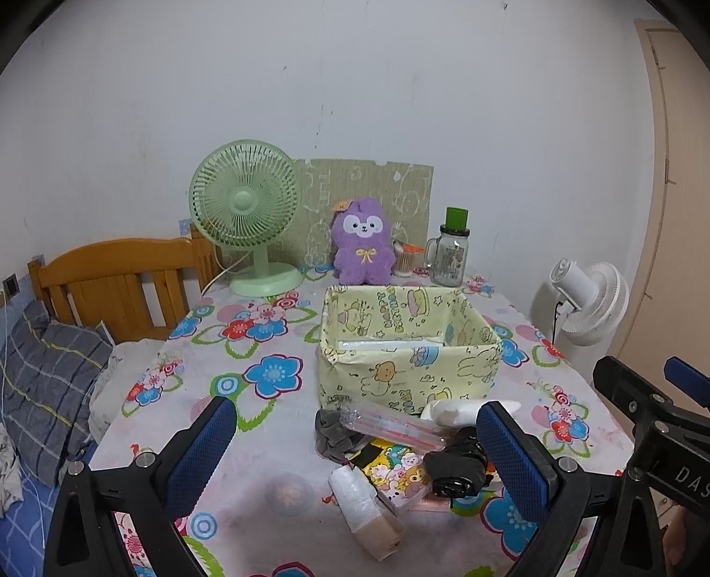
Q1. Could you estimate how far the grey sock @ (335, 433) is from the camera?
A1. It's roughly 24.2 cm from the lens.

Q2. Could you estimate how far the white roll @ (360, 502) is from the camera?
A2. It's roughly 19.2 cm from the lens.

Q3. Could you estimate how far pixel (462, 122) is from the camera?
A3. It's roughly 64.4 cm from the lens.

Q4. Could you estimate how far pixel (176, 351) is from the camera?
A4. It's roughly 40.2 cm from the lens.

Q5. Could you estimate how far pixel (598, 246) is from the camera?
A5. It's roughly 80.8 cm from the lens.

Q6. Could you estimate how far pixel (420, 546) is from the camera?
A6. It's roughly 16.4 cm from the lens.

